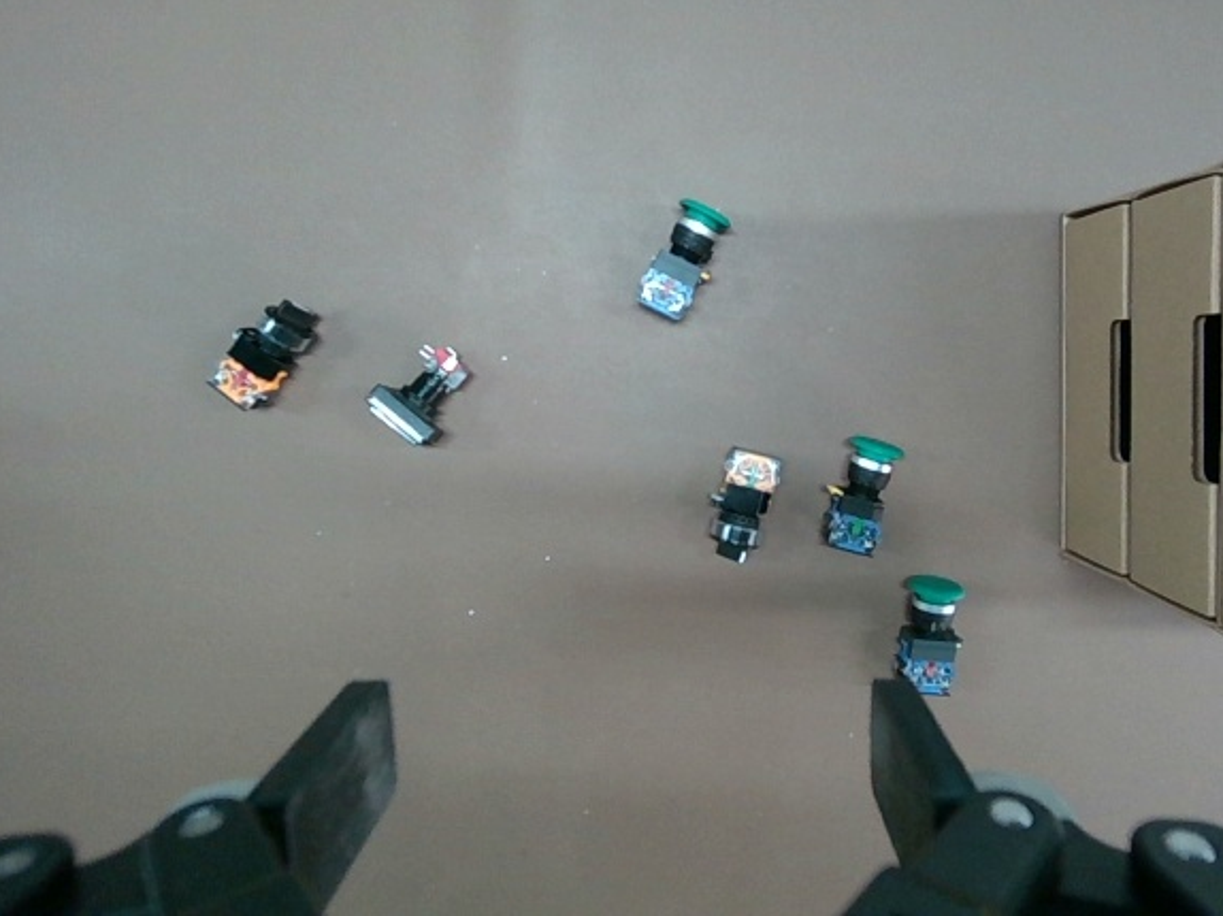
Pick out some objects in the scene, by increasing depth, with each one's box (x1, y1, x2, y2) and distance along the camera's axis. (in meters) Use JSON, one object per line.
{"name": "beige cardboard box", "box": [1129, 175, 1221, 618], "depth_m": 0.454}
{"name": "beige cardboard box", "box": [1061, 202, 1129, 575], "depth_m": 0.537}

